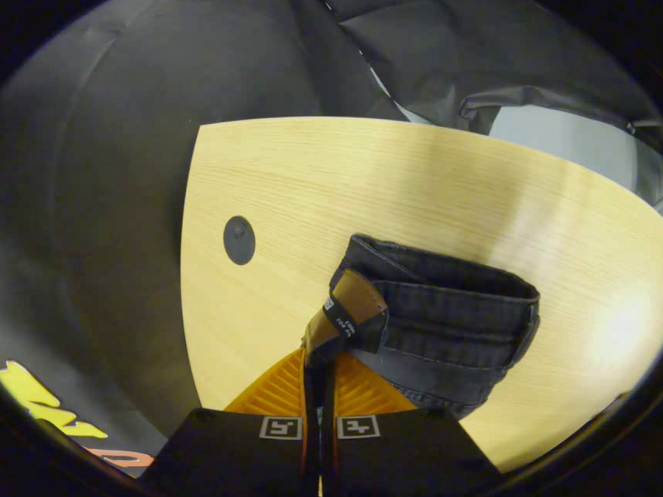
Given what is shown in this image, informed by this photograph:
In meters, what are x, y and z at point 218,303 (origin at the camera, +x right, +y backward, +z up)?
(-0.163, -0.328, -0.091)

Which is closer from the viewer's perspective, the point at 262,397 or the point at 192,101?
the point at 262,397

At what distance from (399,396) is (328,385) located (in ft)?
0.11

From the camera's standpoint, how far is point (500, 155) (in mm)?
138

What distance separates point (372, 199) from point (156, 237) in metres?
0.29

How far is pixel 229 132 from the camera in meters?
0.27

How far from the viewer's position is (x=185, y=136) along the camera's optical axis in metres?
0.27

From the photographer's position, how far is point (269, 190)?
10.07 inches

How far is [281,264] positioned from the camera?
0.858 ft

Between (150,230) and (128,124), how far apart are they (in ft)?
0.55

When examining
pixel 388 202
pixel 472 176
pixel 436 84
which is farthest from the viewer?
pixel 436 84

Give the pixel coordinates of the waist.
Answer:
(447,317)

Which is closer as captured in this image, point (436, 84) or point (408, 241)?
point (408, 241)

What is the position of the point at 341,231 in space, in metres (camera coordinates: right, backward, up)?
(0.009, -0.221, 0.018)

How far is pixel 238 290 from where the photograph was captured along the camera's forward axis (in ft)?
0.99

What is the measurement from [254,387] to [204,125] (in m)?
0.36

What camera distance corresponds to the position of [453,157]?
0.517 feet

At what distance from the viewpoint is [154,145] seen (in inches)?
9.05
